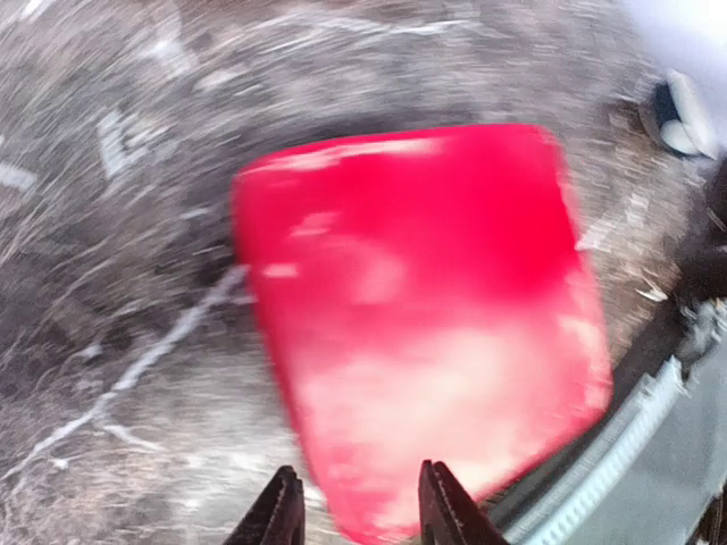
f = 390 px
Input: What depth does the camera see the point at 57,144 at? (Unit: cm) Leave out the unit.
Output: 17.1
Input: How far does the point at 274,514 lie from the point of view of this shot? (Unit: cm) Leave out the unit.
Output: 6.7
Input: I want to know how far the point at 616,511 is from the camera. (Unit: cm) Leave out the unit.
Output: 30.2
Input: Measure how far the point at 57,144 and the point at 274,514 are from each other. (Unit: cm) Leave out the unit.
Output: 22.3
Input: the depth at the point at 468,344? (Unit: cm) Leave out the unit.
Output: 17.1
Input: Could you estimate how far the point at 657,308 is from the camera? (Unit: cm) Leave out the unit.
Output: 34.2
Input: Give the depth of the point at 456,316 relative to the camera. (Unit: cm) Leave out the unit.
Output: 17.0
